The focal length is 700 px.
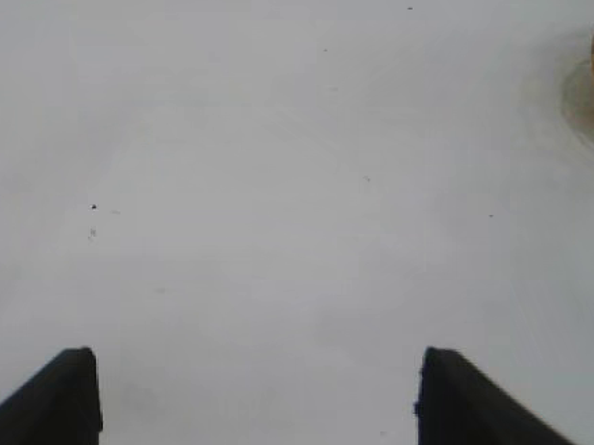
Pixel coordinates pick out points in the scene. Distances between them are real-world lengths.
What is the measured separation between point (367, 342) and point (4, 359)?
19.3 cm

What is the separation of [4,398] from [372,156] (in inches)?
10.33

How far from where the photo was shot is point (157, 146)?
0.455 metres

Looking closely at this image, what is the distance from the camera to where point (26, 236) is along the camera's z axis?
40.8cm

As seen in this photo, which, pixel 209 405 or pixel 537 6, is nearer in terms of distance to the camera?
pixel 209 405

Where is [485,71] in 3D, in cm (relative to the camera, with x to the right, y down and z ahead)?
(13.3, -10.8, 51.1)

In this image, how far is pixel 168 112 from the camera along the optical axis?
473mm

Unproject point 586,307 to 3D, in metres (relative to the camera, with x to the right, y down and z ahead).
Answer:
(0.159, 0.047, 0.396)

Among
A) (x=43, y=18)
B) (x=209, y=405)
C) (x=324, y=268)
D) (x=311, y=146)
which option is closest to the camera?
(x=209, y=405)

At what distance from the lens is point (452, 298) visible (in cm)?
39.7

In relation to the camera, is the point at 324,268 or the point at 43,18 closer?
the point at 324,268

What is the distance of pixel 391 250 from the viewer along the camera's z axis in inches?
16.31

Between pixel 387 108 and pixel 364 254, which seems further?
pixel 387 108

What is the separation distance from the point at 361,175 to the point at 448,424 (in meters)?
0.347

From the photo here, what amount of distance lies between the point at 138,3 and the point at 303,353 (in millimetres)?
319

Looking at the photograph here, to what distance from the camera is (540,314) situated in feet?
1.286

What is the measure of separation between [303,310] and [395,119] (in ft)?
0.529

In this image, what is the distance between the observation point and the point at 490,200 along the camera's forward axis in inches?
17.30

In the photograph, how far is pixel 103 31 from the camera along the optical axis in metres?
0.520

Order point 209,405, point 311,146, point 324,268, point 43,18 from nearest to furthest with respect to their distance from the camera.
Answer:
point 209,405
point 324,268
point 311,146
point 43,18

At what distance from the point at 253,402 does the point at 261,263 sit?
8.5 cm

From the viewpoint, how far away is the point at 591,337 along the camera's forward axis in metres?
0.385

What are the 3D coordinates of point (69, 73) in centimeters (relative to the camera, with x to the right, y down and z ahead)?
(-16.1, -10.5, 49.2)
